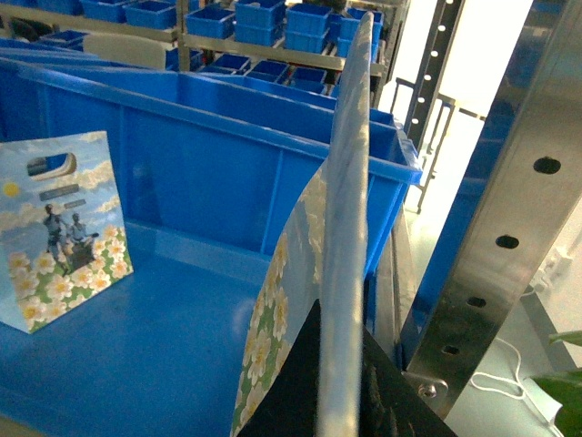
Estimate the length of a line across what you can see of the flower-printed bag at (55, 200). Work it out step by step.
True span ≈ 15.3 cm
Endpoints: (48, 138), (68, 310)
Apparent span = √((68 - 48)² + (310 - 138)²) = 173 px
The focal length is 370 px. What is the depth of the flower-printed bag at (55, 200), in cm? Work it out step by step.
Depth = focal length · true span / apparent span = 370 · 15.3 / 173 = 32.7 cm
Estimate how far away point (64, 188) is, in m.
0.322
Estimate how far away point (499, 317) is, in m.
0.249
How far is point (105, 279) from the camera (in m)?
0.371
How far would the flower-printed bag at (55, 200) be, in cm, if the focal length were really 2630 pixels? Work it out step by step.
Depth = focal length · true span / apparent span = 2630 · 15.3 / 173 = 232.6 cm
